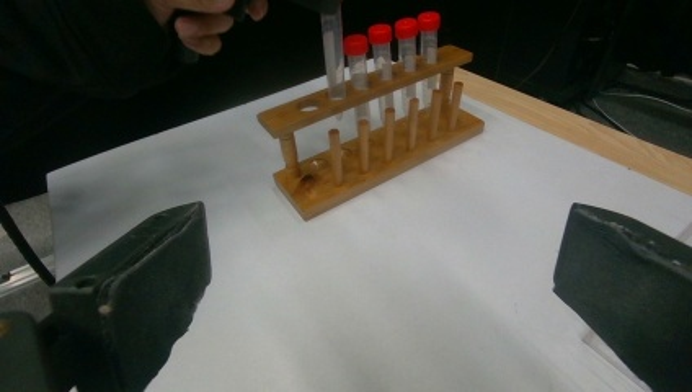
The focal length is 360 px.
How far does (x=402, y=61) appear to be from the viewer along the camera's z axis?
1.176 feet

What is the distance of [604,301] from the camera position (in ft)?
0.24

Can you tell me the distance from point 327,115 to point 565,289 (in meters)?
0.26

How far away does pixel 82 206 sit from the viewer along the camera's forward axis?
0.37 meters

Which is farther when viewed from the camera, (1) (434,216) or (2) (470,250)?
(1) (434,216)

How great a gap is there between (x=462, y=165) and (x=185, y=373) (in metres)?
0.31

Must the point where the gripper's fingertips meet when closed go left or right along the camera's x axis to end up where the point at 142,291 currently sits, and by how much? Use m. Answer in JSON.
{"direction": "left", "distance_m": 0.044}

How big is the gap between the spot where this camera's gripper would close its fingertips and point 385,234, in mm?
205

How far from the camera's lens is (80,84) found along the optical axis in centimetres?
26.5

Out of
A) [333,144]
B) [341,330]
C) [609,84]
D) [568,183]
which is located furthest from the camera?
[609,84]

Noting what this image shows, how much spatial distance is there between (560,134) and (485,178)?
6.33 inches

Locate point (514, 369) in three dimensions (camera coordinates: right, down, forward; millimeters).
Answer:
(108, 111, 224)

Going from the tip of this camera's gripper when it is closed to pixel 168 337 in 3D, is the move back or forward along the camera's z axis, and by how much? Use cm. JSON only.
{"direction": "back", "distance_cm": 4.2}

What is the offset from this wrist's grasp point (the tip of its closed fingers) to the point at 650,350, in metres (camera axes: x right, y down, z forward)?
(0.048, 0.022, -0.047)

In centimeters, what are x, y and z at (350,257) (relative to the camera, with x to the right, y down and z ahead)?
(0.4, 5.2, 29.8)

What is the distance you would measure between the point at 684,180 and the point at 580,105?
1455mm

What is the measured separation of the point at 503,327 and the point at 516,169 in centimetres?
18.3

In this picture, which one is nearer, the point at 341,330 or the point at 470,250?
the point at 341,330

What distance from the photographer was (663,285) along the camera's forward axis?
62 millimetres

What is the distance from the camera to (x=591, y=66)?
1.41 meters

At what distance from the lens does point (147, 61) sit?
0.28 meters

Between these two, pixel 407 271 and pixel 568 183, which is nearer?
pixel 407 271

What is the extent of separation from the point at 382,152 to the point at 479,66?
1349mm

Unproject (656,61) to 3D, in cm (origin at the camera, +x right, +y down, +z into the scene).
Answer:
(149.6, -64.4, 169.4)

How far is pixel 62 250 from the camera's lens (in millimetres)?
322

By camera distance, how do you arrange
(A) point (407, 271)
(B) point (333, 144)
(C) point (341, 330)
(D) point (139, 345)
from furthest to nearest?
(B) point (333, 144) > (A) point (407, 271) > (C) point (341, 330) > (D) point (139, 345)

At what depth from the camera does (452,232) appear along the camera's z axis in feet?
1.01
